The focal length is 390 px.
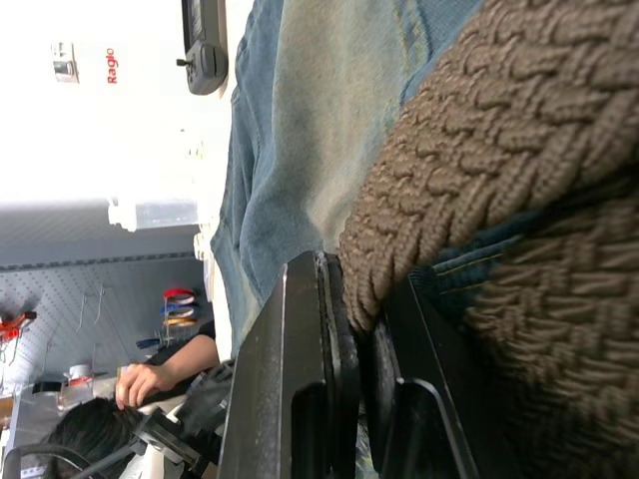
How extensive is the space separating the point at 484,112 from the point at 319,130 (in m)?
0.10

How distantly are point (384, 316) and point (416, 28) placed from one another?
90mm

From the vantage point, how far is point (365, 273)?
6.4 cm

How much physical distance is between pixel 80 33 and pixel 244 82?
19.51 inches

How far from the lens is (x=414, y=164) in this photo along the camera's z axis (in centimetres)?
6.3

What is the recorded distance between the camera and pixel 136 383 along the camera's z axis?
2.865ft

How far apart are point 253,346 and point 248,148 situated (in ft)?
0.74

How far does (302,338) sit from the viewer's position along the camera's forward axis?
0.06 meters

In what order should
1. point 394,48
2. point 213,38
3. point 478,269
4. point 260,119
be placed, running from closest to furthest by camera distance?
point 478,269 → point 394,48 → point 260,119 → point 213,38

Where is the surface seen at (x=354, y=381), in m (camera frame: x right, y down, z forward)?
(0.006, 0.022, 0.057)

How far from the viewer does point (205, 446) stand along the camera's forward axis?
193mm

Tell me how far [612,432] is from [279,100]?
148 millimetres

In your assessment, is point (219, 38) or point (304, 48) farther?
point (219, 38)

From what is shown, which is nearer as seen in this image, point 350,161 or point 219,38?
point 350,161

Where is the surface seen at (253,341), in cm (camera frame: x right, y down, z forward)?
(-1.1, 1.8, 6.5)

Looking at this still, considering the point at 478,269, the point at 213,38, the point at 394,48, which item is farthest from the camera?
the point at 213,38

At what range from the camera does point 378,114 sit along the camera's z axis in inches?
4.92

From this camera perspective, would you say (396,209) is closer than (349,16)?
Yes

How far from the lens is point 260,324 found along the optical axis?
0.220ft

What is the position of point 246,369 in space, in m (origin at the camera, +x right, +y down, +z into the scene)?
(-0.011, 0.022, 0.061)

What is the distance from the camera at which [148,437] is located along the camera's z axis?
19.0cm

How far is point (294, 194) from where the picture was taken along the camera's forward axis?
15.7 cm
